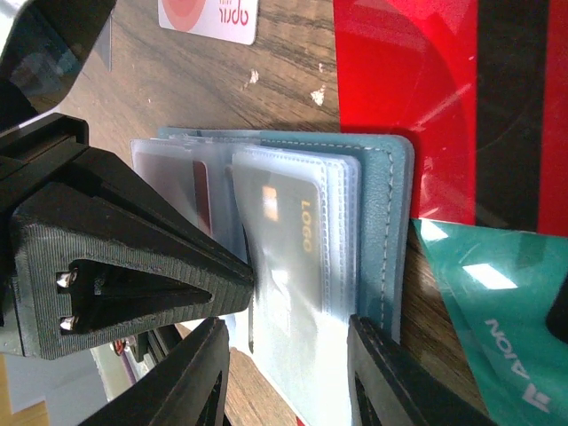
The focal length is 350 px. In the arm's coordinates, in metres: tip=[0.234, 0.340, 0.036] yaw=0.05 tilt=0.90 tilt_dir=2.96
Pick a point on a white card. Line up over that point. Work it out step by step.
White card: at (224, 19)
Going straight down, the gripper lands at: (322, 321)
Error right in the picture: about -0.060 m
Error up in the picture: about 0.095 m
Picture right, in the arm's axes = (cos(yaw), sin(yaw)) = (cos(0.05), sin(0.05)) = (0.999, 0.050)
Picture up, in the arm's axes = (-sin(yaw), cos(yaw)) = (-0.050, 0.999)
Move = error right * picture right + error up * picture up = -0.060 * (0.999, 0.050) + 0.095 * (-0.050, 0.999) = (-0.065, 0.092) m
New position = tip + move = (0.234, 0.340) + (-0.065, 0.092) = (0.169, 0.432) m
Distance to move = sqrt((-0.065)^2 + 0.092^2) = 0.113 m
Already lined up (within 0.02 m)? 0.113 >= 0.02, so no
